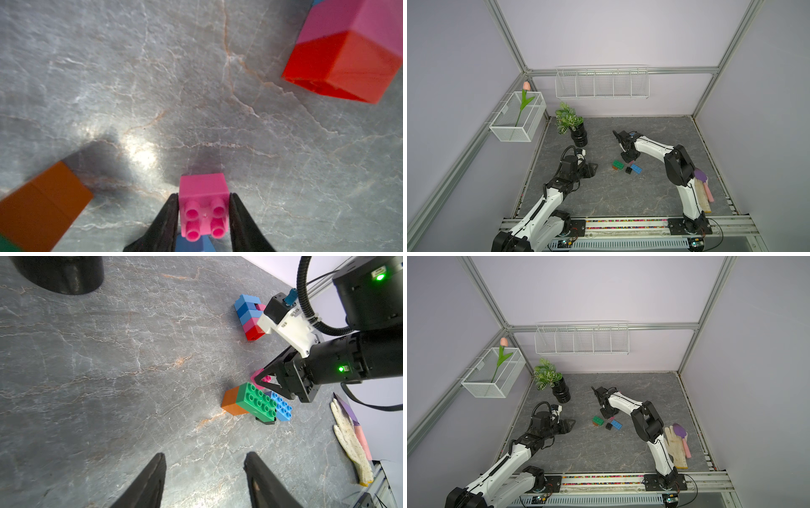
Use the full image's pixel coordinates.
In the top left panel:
Prompt: Please estimate the fingertips' distance from the pink square studded plastic brick @ (204, 207). [metres]
Response: 0.005 meters

